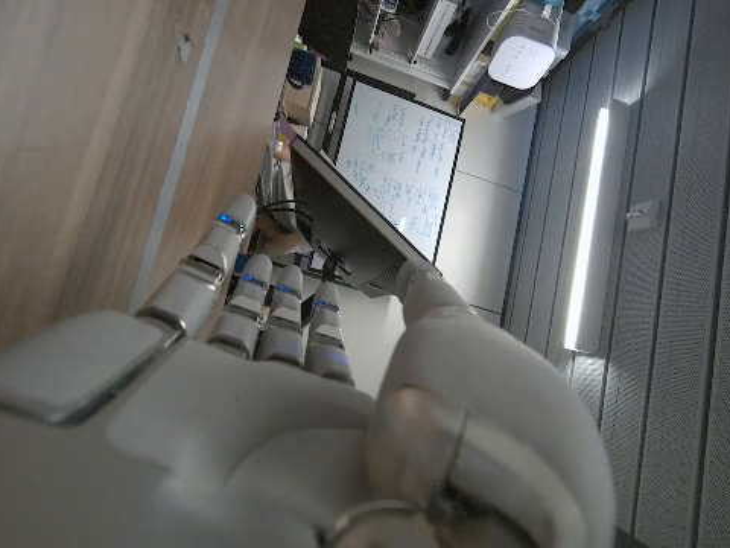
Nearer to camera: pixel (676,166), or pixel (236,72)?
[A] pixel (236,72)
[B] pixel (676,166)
[A] pixel (236,72)
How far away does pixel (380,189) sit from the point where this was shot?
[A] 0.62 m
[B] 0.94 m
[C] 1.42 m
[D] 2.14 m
[D] 2.14 m
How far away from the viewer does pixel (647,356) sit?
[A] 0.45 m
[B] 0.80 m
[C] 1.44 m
[C] 1.44 m
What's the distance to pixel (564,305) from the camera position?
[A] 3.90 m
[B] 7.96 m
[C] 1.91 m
[C] 1.91 m
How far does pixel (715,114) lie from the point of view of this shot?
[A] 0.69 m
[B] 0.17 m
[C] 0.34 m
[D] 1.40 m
[D] 1.40 m
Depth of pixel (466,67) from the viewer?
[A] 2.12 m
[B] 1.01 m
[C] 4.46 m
[A] 2.12 m
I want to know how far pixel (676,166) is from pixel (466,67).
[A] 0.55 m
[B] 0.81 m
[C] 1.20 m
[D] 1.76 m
[C] 1.20 m
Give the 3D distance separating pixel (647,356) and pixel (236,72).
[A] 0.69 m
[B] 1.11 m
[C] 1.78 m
[C] 1.78 m
